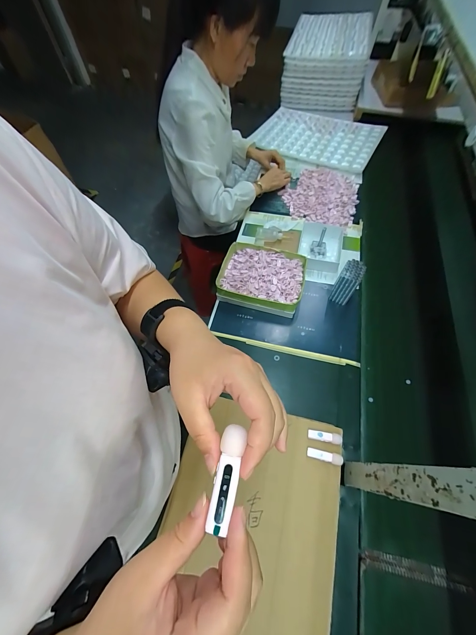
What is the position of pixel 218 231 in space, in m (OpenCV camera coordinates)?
(-0.078, -0.352, 1.043)

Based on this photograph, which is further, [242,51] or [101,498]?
[242,51]

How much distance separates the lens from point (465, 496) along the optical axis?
0.768 ft

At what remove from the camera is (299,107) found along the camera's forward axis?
1202 mm

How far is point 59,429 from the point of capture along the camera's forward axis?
0.182 metres

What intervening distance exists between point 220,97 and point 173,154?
0.215m

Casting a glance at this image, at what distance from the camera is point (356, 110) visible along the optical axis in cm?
107.2

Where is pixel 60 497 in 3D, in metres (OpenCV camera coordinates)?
(-0.124, 0.126, 0.177)

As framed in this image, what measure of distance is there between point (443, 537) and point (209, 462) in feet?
2.010

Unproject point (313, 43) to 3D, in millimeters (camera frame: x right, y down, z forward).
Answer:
(305, -1112, 1030)

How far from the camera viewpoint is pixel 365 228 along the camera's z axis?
86.5 cm

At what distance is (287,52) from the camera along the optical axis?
1.041 metres

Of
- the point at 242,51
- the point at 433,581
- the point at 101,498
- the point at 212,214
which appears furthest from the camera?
the point at 212,214

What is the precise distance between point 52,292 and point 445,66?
2.667ft

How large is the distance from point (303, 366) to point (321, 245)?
0.388 metres

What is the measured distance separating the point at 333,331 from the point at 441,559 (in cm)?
48.0

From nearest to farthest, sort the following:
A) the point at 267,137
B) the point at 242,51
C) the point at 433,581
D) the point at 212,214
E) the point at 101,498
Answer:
the point at 101,498 < the point at 433,581 < the point at 242,51 < the point at 212,214 < the point at 267,137

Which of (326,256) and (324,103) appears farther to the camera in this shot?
(324,103)

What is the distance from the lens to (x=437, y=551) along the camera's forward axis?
1.570 feet

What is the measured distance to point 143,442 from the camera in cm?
26.1

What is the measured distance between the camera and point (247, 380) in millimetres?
183

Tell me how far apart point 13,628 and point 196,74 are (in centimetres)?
100.5

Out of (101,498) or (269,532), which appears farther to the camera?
(269,532)
